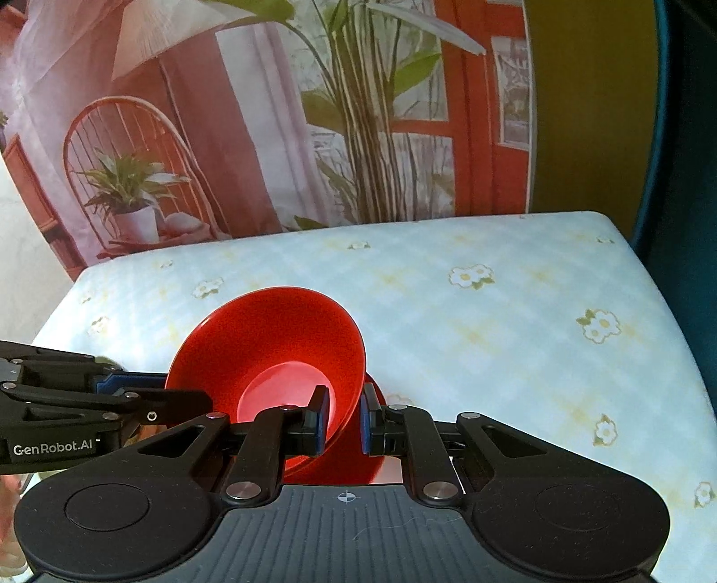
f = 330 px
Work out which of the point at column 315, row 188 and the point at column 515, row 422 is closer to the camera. Comparing the point at column 315, row 188 with the point at column 515, row 422, the nearer to the camera is the point at column 515, row 422.
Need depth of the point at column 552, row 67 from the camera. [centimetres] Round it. The distance from the camera to the point at column 552, row 67 comes out to 26 cm.
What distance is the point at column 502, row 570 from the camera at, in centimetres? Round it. From the lens, the point at column 502, row 570 is about 3 cm away.
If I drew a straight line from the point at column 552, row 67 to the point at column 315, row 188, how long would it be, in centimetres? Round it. Measured point to point, the point at column 552, row 67 and the point at column 315, row 188 are 38 cm apart.
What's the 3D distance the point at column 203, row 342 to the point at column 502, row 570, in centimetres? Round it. The distance separating the point at column 203, row 342 and the point at column 502, row 570 is roughly 18 cm.
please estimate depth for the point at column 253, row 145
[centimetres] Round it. The point at column 253, row 145 sits 45 cm from the camera.
